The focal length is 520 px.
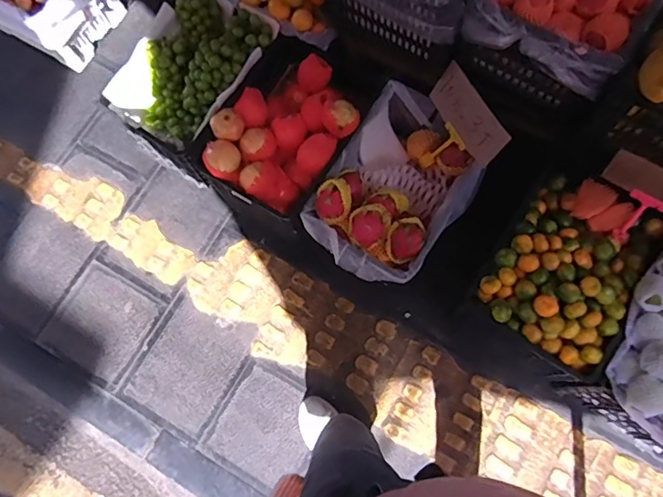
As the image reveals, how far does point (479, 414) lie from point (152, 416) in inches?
36.84

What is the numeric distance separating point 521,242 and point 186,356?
1.00m

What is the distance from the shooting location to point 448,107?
1372 mm

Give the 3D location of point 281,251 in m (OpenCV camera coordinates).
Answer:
(-0.156, 0.008, 1.623)

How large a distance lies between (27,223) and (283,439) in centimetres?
109.4

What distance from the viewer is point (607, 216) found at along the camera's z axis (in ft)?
4.36

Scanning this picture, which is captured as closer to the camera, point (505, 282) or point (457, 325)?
point (505, 282)

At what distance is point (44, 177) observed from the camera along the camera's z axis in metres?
1.73

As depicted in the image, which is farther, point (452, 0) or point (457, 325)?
point (457, 325)

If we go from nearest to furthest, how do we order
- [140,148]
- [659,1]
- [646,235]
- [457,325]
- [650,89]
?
[650,89] < [659,1] < [646,235] < [457,325] < [140,148]

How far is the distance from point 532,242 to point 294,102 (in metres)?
0.77

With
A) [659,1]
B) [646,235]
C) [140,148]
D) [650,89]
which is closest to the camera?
[650,89]

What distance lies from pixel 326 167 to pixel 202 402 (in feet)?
2.51

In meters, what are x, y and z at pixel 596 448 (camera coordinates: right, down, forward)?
(0.725, 0.548, 1.415)

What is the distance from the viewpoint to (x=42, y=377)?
1.57 metres

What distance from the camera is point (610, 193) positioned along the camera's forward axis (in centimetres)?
131.2

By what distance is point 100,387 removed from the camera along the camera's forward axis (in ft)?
5.07

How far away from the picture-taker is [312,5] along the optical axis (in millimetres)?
1486

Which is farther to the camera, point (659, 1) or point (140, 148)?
point (140, 148)

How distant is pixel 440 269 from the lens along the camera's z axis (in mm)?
1497

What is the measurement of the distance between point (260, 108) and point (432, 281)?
70.1 cm

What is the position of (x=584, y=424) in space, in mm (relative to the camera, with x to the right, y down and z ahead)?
(700, 489, 1433)

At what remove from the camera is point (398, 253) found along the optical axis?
4.334ft
